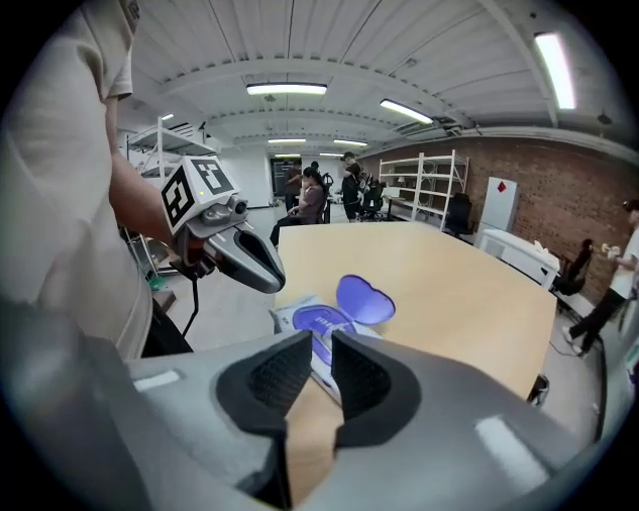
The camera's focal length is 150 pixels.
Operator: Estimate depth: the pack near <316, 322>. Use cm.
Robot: 22.7 cm
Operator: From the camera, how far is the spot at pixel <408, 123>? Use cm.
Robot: 291.7 cm
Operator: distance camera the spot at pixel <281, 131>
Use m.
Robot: 4.147 m
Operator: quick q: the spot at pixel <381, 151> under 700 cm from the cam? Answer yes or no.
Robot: yes
